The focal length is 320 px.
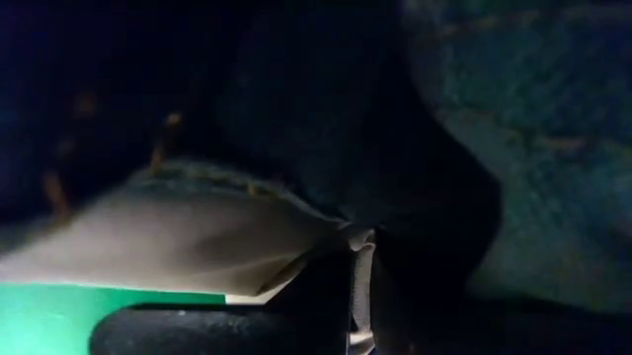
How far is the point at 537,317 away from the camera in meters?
0.034

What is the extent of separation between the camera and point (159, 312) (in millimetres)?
35

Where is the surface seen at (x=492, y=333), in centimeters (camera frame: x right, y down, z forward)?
(1.9, 1.7, 3.5)

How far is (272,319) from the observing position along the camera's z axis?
0.035 meters

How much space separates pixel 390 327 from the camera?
67 millimetres

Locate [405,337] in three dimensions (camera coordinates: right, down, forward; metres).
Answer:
(0.016, 0.029, 0.058)

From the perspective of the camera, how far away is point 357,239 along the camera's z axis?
0.289 feet

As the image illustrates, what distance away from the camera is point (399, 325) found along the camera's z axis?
0.061m

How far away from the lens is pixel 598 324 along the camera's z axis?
0.113 ft

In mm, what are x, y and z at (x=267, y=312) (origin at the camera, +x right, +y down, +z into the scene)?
(-6, 15, 35)

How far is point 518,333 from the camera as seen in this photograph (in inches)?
1.36

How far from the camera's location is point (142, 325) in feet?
0.117
